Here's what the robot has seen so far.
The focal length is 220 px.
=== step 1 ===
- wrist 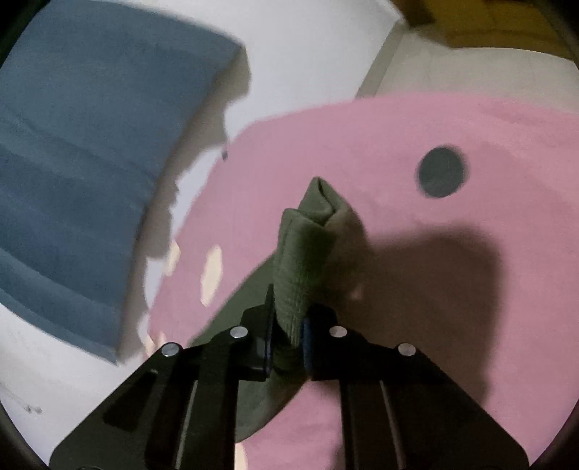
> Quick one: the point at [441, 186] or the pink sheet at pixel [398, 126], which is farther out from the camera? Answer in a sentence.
The pink sheet at pixel [398, 126] is the more distant one.
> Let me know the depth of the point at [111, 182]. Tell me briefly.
57.1cm, roughly.
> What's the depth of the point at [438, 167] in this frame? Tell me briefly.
About 11.8cm.
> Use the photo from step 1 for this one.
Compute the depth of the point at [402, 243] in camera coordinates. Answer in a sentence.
That's 12.5cm.
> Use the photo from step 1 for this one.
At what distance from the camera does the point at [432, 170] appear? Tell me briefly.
Depth: 12.1cm.
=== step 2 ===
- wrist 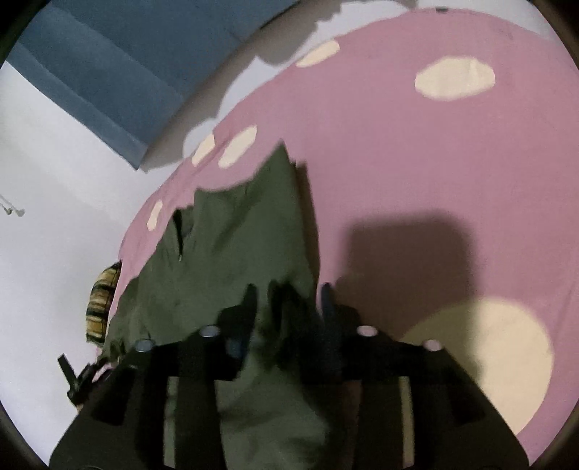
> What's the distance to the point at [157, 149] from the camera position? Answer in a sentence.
That's 80.6cm.
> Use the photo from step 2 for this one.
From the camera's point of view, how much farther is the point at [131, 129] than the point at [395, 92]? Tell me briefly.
Looks like 40.0cm.
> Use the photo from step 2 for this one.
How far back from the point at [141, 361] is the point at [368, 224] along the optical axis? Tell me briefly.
Close to 10.4cm.
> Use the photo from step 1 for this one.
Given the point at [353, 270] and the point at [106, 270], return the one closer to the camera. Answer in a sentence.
The nearer one is the point at [353, 270].
